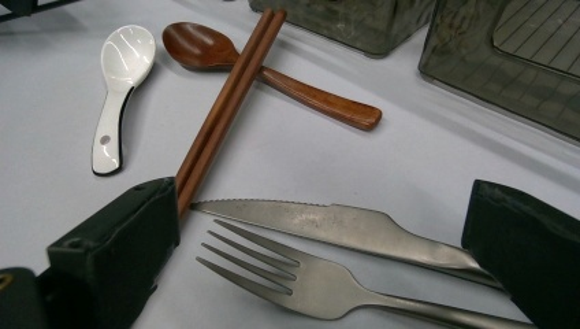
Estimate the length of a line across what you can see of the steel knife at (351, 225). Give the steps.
Real span ≈ 1.9 cm
Opposite edges: (346, 246), (356, 207)
Span in the image = √((356 − 346)² + (246 − 207)²) = 40 px
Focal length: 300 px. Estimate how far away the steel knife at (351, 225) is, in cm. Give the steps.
Depth = focal length × real span ÷ span in the image = 300 × 1.9 ÷ 40 = 14.2 cm
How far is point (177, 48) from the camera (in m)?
0.223
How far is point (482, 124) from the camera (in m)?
0.163
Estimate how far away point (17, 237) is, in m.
0.151
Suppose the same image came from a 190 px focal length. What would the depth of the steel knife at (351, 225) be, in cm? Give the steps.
Depth = focal length × real span ÷ span in the image = 190 × 1.9 ÷ 40 = 9.0 cm
